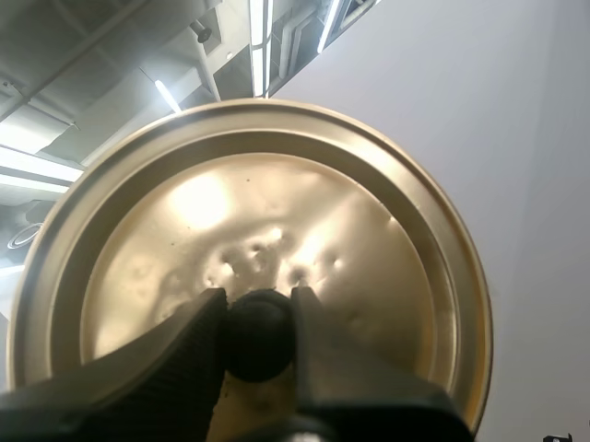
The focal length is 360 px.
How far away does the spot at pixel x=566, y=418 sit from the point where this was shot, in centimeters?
Around 58.0 centimeters.
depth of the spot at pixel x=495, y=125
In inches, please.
The camera is 22.3 inches from the spot at pixel x=495, y=125.
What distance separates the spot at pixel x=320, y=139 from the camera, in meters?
Looks like 0.153 meters.
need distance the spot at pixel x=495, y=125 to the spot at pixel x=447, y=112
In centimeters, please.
roughly 8.3 centimeters
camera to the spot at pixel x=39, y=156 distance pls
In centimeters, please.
It's about 246.7 centimeters away.
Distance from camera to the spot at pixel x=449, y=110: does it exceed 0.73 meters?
Nope
